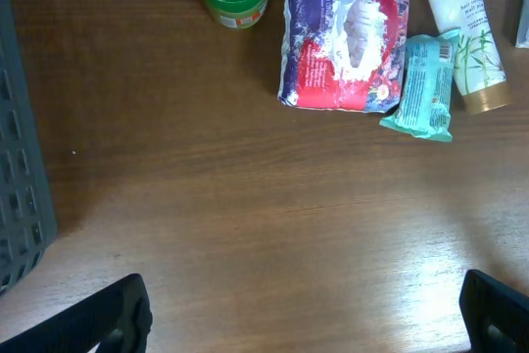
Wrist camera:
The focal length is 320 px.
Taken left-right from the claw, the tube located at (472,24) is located 182 mm right.
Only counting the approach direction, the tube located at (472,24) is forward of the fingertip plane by 316 mm.
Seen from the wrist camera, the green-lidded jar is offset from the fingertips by 65 mm left.
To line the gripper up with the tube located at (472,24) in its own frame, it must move 71 mm up.
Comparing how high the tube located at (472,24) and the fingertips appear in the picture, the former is higher.
